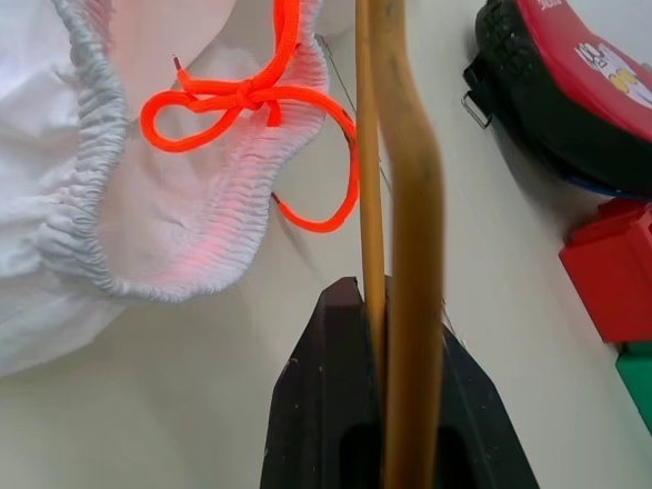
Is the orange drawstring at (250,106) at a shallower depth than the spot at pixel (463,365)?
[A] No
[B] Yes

A

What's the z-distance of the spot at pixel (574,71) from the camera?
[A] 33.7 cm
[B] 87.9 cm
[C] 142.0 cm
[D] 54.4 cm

A

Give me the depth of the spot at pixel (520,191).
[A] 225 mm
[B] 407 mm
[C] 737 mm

B

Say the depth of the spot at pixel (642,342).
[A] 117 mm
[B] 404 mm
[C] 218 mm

B

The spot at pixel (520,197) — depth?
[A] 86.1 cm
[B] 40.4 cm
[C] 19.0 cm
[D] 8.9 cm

B

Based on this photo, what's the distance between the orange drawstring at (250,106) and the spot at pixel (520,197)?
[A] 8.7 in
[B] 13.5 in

B

